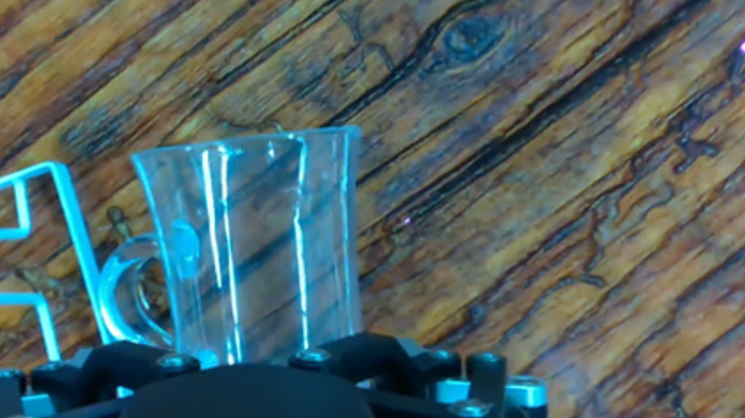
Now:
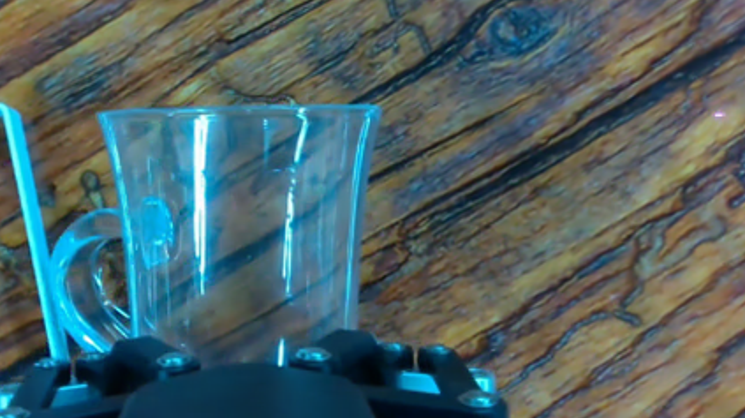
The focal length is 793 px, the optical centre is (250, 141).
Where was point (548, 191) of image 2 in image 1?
[510, 177]
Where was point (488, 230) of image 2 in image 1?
[460, 217]
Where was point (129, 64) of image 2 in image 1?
[136, 111]
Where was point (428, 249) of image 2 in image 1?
[410, 240]
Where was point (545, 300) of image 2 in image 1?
[516, 273]
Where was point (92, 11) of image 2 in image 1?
[99, 69]
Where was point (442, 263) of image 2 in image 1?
[424, 251]
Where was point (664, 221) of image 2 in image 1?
[617, 192]
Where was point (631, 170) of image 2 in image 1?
[582, 150]
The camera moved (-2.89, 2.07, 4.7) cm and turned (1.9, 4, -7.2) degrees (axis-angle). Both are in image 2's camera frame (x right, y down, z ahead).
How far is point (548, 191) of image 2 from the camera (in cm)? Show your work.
In image 1: (510, 177)
Lens distortion: small
Without the rotation = (510, 177) rotated by (-1.9, -4, 7.2) degrees = (443, 231)
Shift in x = 443 - 548 = -105 px
Pixels from centre = 443 - 250 = 193 px
Depth = (focal length * move right - pixels from centre * move ahead) / shift = (793 * (-2.89) - 193 * 4.7) / (-105) = (-2291.77 - 907.1) / (-105) = -3198.87 / (-105) = 30.5 cm
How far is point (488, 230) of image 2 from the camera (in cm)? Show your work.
In image 1: (460, 217)
Lens distortion: small
Without the rotation = (460, 217) rotated by (-1.9, -4, 7.2) degrees = (390, 264)
Shift in x = 390 - 488 = -98 px
Pixels from centre = 390 - 250 = 140 px
Depth = (focal length * move right - pixels from centre * move ahead) / shift = (793 * (-2.89) - 140 * 4.7) / (-98) = (-2291.77 - 658) / (-98) = -2949.77 / (-98) = 30.1 cm
